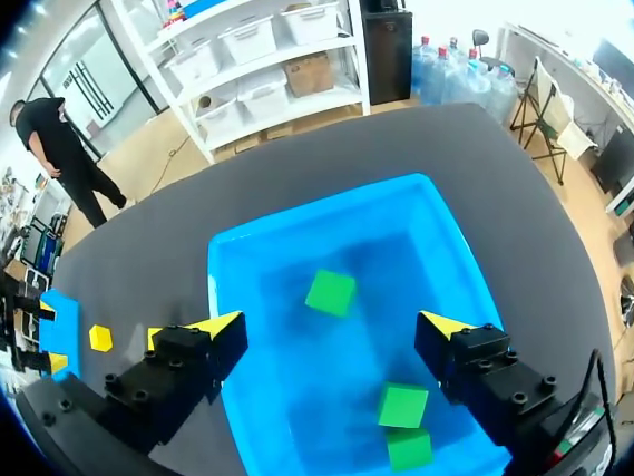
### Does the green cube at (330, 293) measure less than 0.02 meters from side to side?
No.

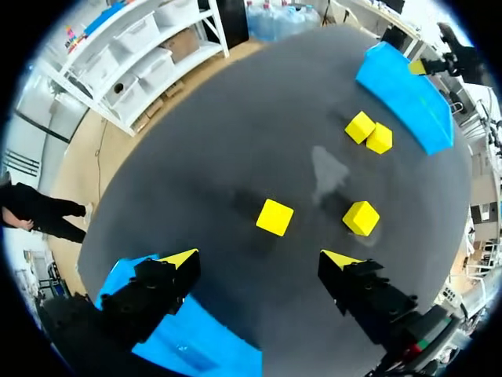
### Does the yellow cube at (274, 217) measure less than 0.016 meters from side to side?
No.

